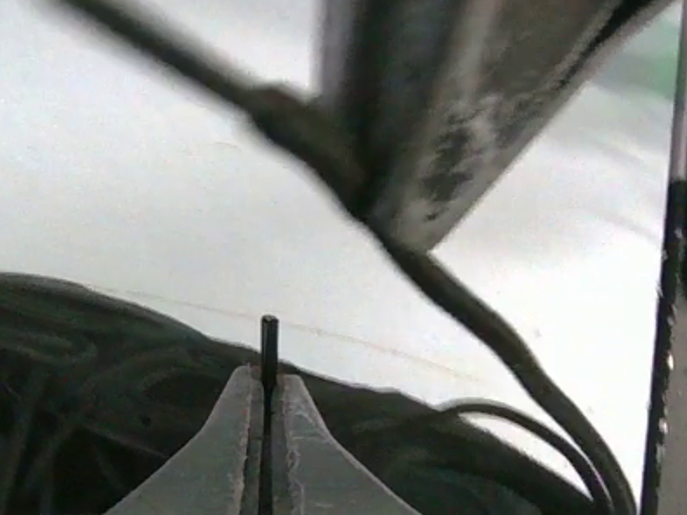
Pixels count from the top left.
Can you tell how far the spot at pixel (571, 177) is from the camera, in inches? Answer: 15.0 in.
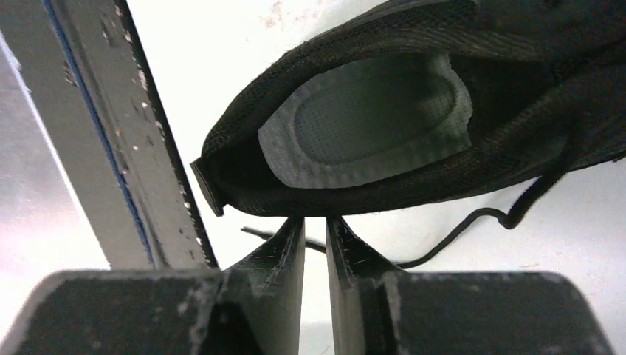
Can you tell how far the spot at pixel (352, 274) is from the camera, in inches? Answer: 3.0 in.
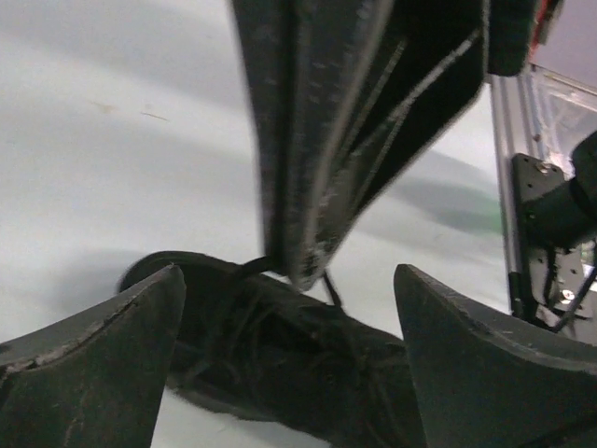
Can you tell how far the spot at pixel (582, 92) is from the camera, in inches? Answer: 24.5 in.
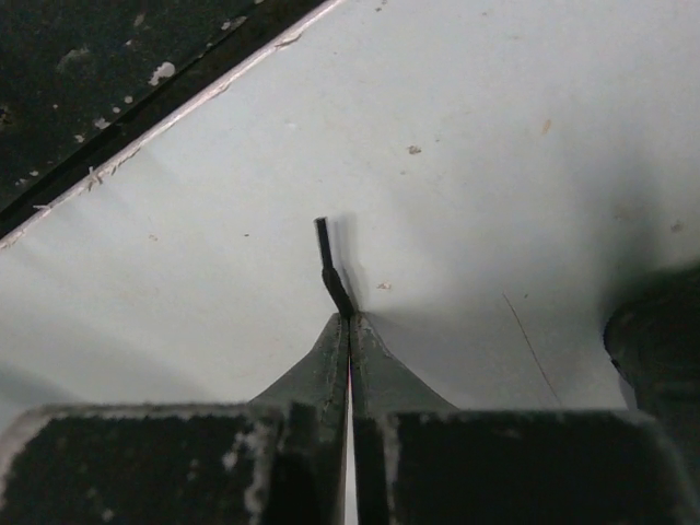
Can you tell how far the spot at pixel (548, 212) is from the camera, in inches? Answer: 4.8 in.
